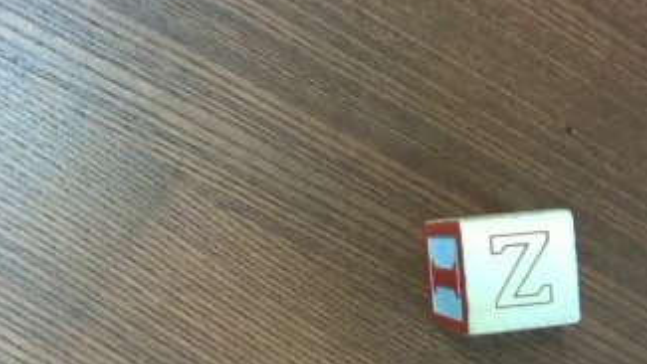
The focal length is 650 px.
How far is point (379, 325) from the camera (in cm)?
19.2
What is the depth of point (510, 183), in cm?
19.5
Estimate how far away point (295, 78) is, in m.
0.19
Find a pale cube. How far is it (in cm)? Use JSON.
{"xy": [502, 255], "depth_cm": 16.3}
